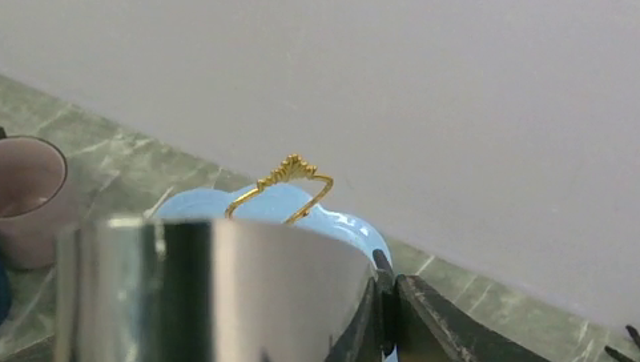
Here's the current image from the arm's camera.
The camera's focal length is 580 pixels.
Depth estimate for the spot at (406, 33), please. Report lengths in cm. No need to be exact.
46 cm

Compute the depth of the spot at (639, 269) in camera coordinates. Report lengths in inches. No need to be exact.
20 in

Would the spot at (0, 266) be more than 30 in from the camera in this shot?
no

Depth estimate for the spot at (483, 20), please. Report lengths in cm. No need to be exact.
43 cm

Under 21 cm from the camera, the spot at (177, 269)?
yes

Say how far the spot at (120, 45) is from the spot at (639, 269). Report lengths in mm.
533 mm

